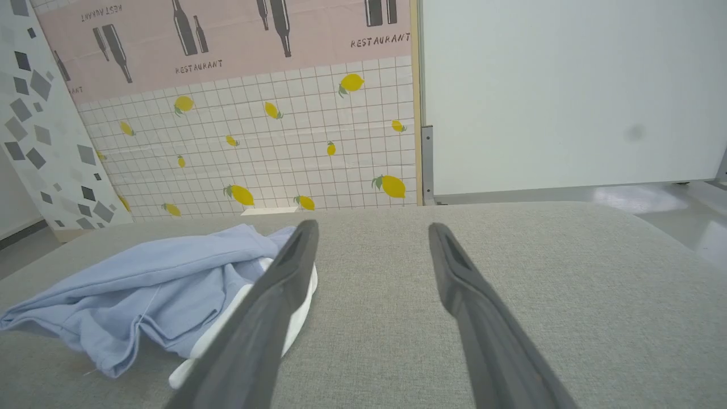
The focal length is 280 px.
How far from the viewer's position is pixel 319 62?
84.6 cm

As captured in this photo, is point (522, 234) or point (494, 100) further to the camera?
point (494, 100)

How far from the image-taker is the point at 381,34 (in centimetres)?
79.5

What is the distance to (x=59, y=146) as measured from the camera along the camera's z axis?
107.4cm

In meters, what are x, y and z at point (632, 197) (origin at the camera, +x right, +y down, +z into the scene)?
(1.070, -0.016, 1.086)

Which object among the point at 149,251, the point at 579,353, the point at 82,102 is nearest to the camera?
the point at 579,353

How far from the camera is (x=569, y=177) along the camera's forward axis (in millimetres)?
1091

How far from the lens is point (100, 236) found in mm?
527

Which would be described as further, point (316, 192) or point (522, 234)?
point (316, 192)

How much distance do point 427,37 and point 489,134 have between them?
0.42 m

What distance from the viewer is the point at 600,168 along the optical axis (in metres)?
1.06

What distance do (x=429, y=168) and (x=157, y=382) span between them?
40.68 inches

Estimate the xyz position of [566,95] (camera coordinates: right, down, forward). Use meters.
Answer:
(0.710, -0.377, 0.968)

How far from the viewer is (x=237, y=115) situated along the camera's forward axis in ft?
3.10

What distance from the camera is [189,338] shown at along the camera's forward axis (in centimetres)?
23.7

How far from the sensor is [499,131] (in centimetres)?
104.7

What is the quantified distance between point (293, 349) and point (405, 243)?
0.640ft

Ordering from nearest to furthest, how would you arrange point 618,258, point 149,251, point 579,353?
1. point 579,353
2. point 149,251
3. point 618,258

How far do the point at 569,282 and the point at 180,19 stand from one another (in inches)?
45.36

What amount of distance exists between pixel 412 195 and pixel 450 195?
0.27m

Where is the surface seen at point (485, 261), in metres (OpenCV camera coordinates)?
(0.143, 0.071, 0.332)

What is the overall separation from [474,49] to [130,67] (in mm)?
1166

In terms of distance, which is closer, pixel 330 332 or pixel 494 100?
pixel 330 332
